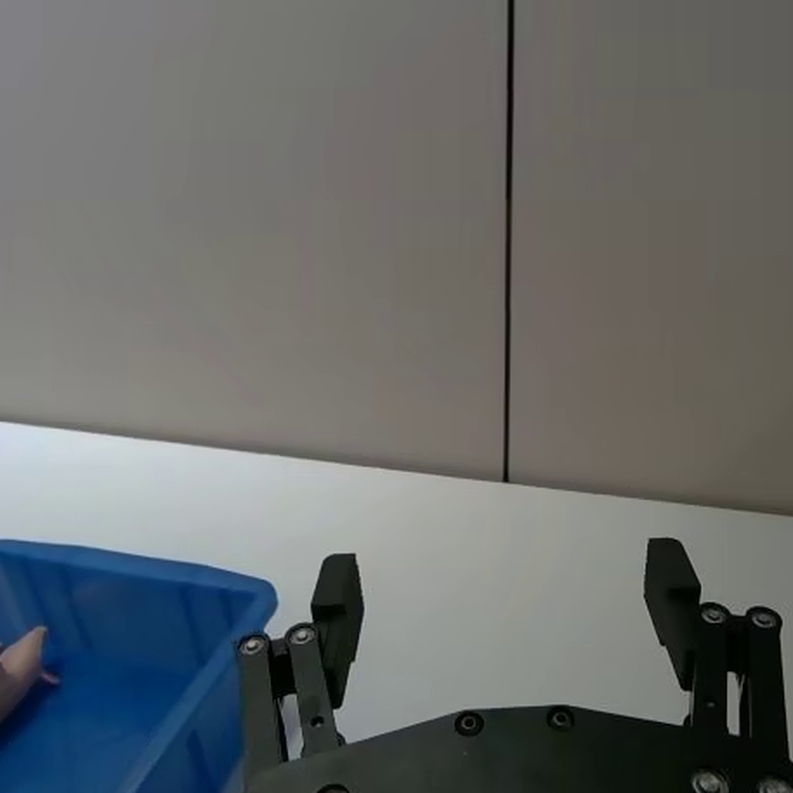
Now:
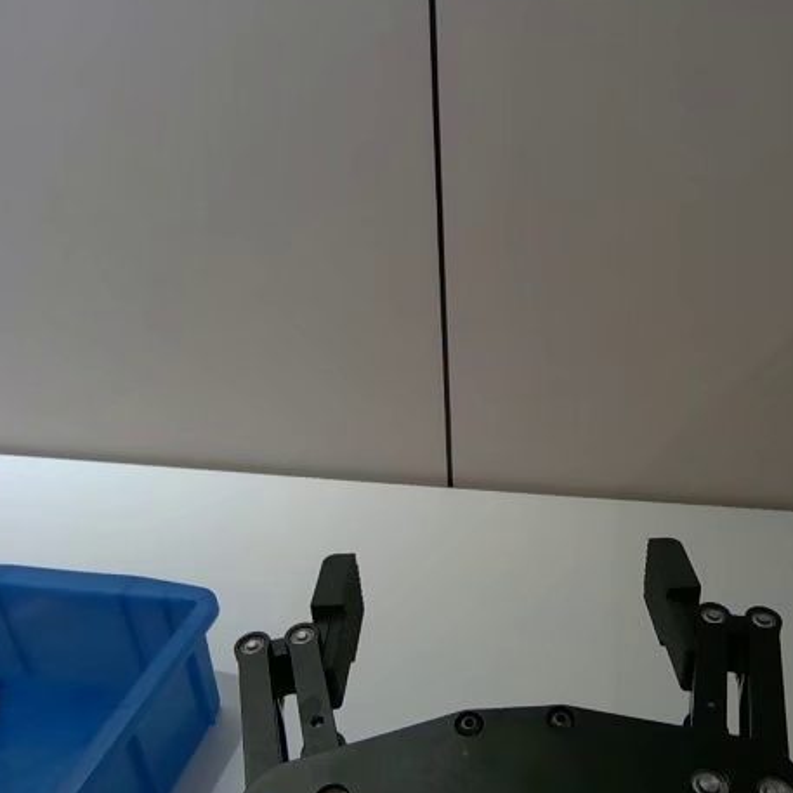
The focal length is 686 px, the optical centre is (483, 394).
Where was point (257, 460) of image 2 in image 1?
[311, 446]
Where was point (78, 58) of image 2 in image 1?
[150, 38]
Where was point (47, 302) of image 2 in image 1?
[112, 282]
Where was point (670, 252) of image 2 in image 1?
[748, 250]
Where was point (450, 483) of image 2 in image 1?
[505, 478]
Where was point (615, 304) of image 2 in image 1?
[686, 303]
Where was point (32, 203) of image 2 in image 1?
[100, 183]
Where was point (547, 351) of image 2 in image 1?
[612, 348]
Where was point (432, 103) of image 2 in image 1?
[505, 88]
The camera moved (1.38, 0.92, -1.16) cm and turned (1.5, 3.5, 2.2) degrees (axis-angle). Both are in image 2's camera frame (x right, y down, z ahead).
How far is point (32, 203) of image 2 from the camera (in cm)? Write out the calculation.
Same point in image 1: (100, 183)
Lens distortion: small
Corrected for the turn = (100, 183) rotated by (-1.5, -3.5, -2.2) degrees = (38, 211)
Shift in y = 211 - 203 = 8 px, too small to triangulate
Depth by eye: about 52.3 cm
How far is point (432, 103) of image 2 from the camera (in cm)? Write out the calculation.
Same point in image 1: (505, 88)
Lens distortion: small
Corrected for the turn = (505, 88) rotated by (-1.5, -3.5, -2.2) degrees = (452, 109)
Shift in x = 452 - 432 = 20 px
Pixels from centre = 452 - 483 = -31 px
Depth = (focal length * move right - pixels from centre * move ahead) / shift = (686 * 1.38 - (-31) * (-1.16)) / 20 = (946.68 - 35.96) / 20 = 910.72 / 20 = 45.5 cm
